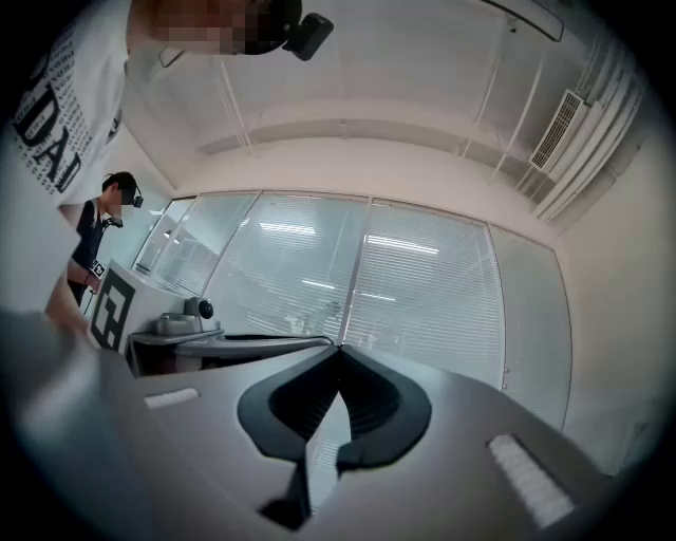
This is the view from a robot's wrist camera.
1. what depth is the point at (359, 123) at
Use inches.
Roughly 53.6in.
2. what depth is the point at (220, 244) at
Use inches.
Roughly 42.2in.
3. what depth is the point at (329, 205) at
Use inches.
Roughly 43.9in.
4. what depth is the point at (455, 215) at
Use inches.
Roughly 40.5in.
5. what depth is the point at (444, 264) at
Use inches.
Roughly 34.8in.
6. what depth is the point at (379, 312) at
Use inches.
Roughly 31.2in.
